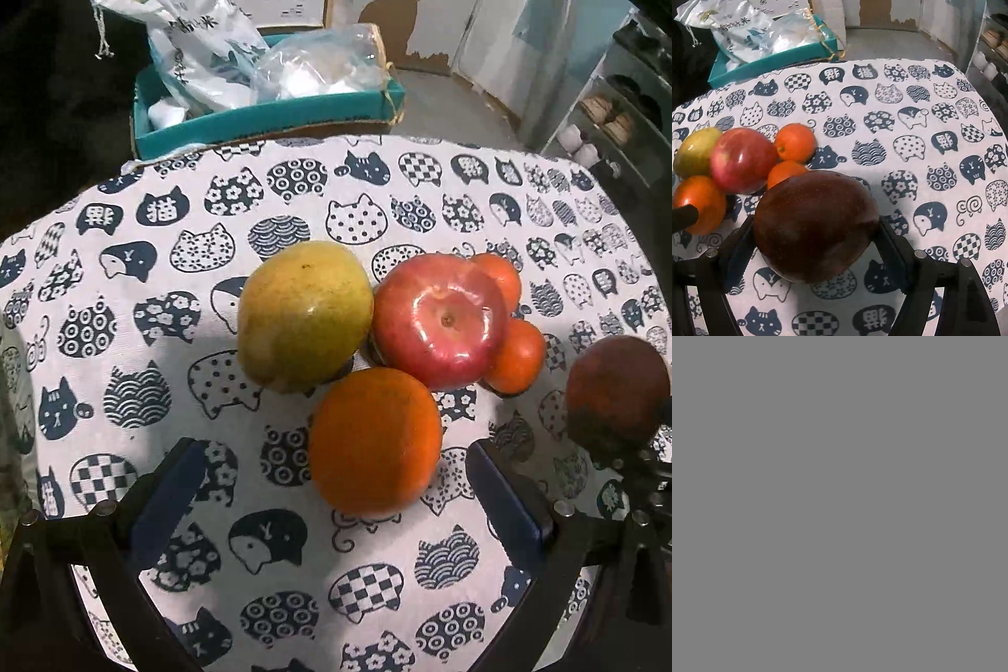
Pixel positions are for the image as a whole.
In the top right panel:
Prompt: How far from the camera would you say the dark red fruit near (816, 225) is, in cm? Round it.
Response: approximately 8 cm

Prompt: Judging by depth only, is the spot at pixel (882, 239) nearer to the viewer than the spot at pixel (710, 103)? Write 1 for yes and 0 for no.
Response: 1

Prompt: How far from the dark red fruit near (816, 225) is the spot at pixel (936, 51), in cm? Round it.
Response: approximately 157 cm

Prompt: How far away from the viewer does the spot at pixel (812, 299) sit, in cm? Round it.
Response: approximately 12 cm

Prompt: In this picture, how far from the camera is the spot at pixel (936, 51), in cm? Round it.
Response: approximately 102 cm

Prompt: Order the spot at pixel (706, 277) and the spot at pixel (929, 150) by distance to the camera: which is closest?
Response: the spot at pixel (706, 277)

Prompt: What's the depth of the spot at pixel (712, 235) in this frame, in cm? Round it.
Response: approximately 16 cm

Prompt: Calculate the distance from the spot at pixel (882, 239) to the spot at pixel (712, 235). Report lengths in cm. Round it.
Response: approximately 19 cm

